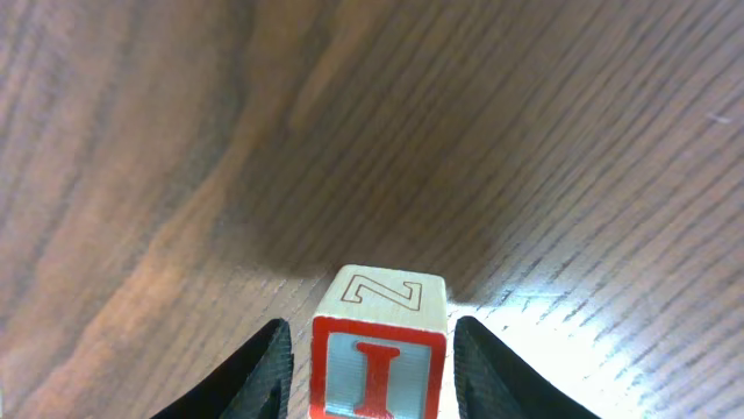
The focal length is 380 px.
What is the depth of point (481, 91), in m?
0.094
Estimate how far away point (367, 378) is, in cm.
8.2
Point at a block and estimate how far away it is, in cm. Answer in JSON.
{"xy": [378, 349], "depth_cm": 8.0}
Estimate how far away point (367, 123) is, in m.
0.100
